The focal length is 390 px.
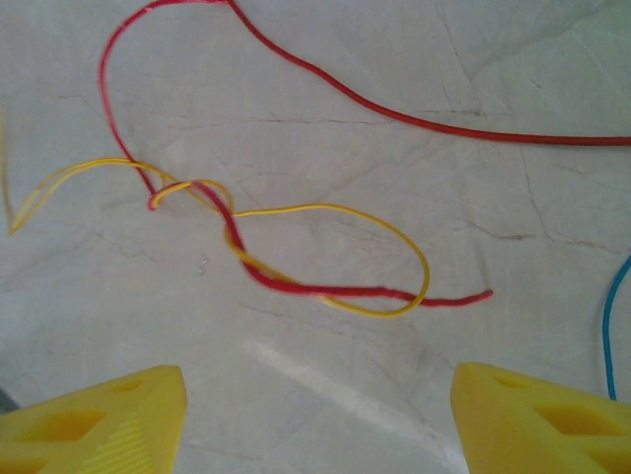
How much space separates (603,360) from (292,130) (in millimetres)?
164

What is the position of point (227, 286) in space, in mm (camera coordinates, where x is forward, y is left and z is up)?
(212, 46, -27)

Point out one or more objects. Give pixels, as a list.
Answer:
- blue cable (605, 336)
- yellow-orange cable (395, 228)
- red cable (296, 286)

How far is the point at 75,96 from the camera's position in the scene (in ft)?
0.898

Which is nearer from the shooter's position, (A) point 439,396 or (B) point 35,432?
(B) point 35,432

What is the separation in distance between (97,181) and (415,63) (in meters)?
0.215

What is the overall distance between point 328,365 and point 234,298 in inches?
2.47

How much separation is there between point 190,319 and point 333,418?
97 millimetres

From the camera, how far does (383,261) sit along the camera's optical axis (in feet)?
0.577

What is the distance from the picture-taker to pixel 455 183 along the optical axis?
6.43 inches

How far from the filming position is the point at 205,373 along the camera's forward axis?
0.711ft

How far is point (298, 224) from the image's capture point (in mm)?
195

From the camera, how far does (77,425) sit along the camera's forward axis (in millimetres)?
72

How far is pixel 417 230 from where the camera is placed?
0.170m

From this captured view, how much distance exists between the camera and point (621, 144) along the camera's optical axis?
139 millimetres

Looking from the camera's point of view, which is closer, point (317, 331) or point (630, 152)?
point (630, 152)

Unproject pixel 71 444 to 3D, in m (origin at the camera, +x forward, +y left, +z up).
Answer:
(0.061, 0.038, -0.033)

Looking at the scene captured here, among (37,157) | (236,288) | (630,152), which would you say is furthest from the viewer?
(37,157)
